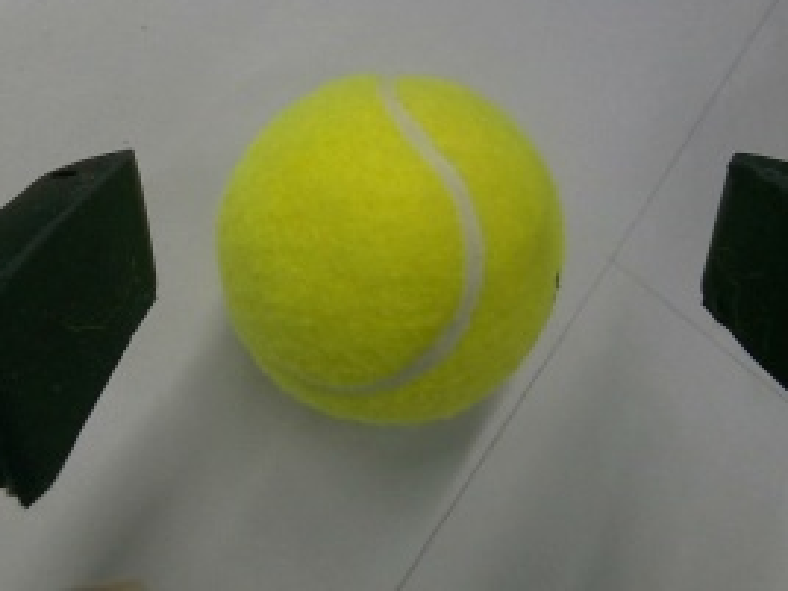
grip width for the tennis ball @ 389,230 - 2.3 inches.
